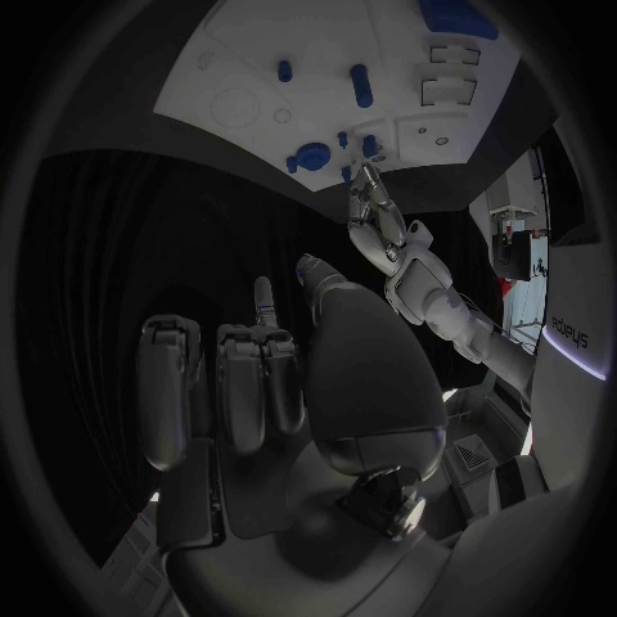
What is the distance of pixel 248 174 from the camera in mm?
306

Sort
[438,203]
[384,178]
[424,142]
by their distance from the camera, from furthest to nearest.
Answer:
[438,203] > [384,178] > [424,142]

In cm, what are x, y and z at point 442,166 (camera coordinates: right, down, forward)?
(30.6, -25.1, 25.8)

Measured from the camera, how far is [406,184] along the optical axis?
0.375 meters

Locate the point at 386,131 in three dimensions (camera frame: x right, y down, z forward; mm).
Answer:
(126, -218, 195)

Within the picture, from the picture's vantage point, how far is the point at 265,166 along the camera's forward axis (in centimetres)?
29.2

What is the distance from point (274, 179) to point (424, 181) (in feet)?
1.275

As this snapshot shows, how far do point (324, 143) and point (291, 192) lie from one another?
0.202m

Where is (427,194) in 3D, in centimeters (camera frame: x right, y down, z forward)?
(38.9, -28.8, 41.9)

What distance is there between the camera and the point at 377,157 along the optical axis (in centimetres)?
26.2

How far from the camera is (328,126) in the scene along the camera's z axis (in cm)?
20.0

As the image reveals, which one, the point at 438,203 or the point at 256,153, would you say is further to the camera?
the point at 438,203

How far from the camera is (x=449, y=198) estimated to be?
41.3cm

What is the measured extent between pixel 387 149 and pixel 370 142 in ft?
0.196

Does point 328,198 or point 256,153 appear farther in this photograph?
point 328,198

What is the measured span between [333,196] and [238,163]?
303 mm

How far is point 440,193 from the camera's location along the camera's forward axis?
15.48 inches

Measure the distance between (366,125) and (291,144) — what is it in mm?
123

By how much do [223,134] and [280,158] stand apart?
117 mm

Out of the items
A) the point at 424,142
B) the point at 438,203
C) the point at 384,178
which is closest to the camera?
the point at 424,142

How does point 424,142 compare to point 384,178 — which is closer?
point 424,142

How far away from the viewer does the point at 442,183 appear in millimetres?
329

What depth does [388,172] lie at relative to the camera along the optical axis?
1.084 ft
